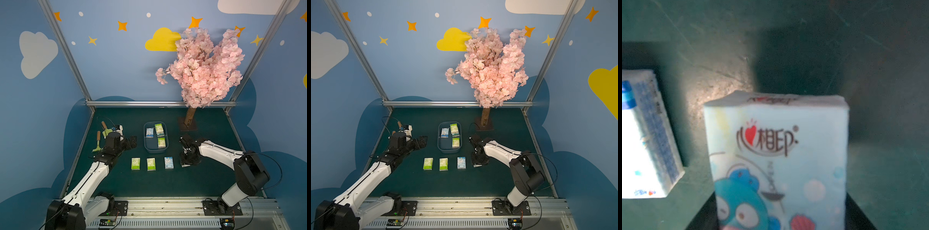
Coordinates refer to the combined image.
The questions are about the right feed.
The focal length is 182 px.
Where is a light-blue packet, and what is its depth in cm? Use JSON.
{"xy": [778, 165], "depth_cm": 6.3}
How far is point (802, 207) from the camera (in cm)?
6.4
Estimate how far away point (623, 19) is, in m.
0.099
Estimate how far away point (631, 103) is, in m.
0.091
